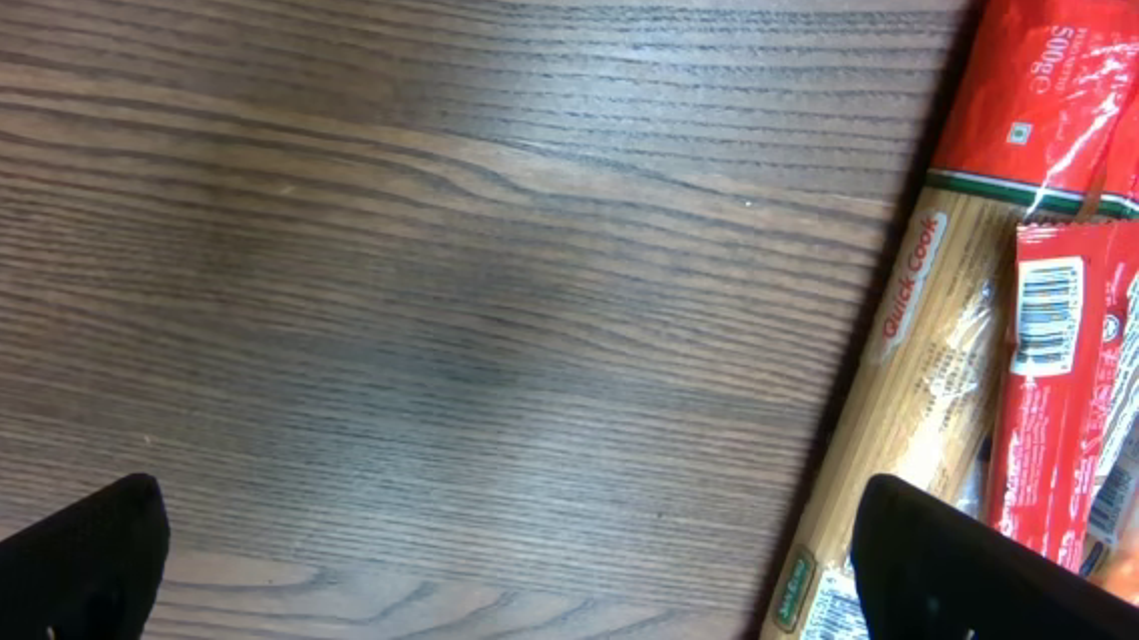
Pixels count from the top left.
<question>real length of the barcode at x=1047, y=320, in inches? Leave out the unit.</question>
<answer>1.3</answer>
<question>Check whether the width of the barcode at x=1047, y=320 is under 1.6 inches. True or false?</question>
<answer>True.</answer>
